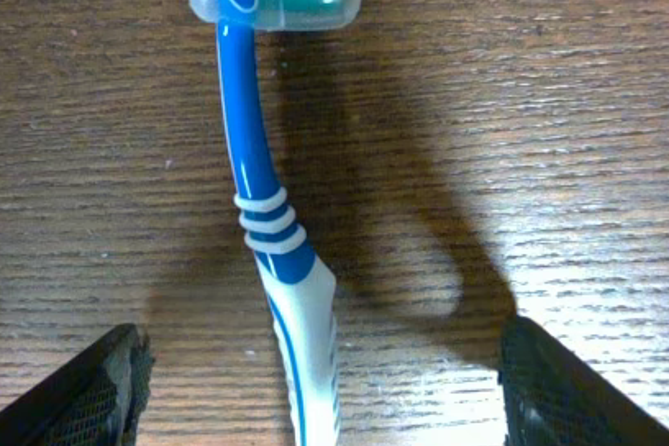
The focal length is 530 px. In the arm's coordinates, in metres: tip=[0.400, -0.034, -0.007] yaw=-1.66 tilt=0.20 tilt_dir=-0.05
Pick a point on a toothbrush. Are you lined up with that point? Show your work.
Toothbrush: at (266, 217)
Going straight down, the gripper lands at: (300, 354)
Offset right in the image: about -0.006 m
Offset up in the image: about 0.029 m
Image right, in the arm's axes = (cos(yaw), sin(yaw)) = (cos(-1.66), sin(-1.66)) = (-0.089, -0.996)
Image up, in the arm's axes = (-sin(yaw), cos(yaw)) = (0.996, -0.089)
Move = offset right * image right + offset up * image up = -0.006 * (-0.089, -0.996) + 0.029 * (0.996, -0.089) = (0.029, 0.003) m
New position = tip + move = (0.400, -0.034) + (0.029, 0.003) = (0.429, -0.031) m
Distance to move = sqrt(0.029^2 + 0.003^2) = 0.029 m
Lined up (within 0.02 m)? 0.029 >= 0.02, so no
